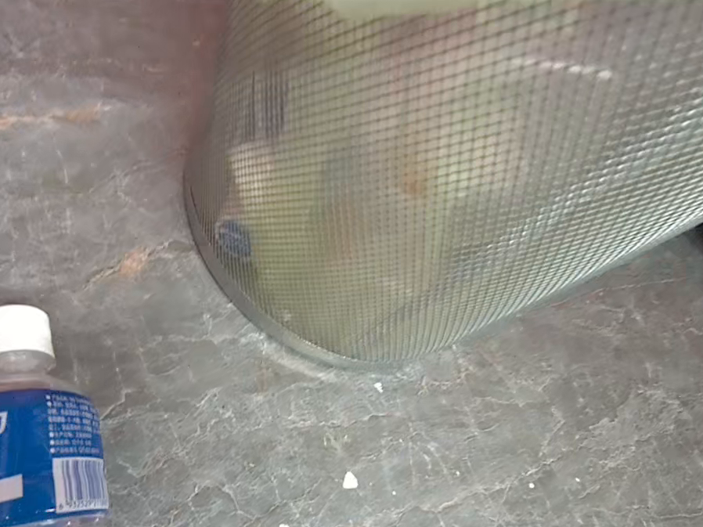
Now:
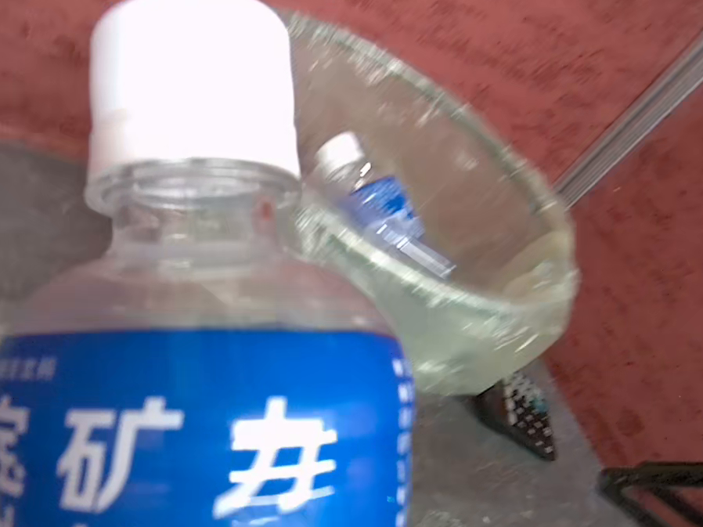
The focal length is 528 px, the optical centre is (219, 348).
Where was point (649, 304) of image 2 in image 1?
out of view
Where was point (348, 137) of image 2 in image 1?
out of view
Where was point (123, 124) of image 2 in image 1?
moved
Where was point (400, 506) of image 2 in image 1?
moved
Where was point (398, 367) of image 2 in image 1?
moved
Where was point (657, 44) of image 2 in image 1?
out of view
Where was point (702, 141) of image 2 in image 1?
out of view
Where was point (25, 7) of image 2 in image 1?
out of view
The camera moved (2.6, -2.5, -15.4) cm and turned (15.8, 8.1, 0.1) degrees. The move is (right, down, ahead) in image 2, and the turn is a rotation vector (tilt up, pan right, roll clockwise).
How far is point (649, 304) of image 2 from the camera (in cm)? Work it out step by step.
Same point in image 1: out of view, so can't triangulate
Depth ~ 75.2 cm
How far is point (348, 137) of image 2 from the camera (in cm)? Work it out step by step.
Same point in image 1: out of view, so can't triangulate
Depth ~ 37.8 cm
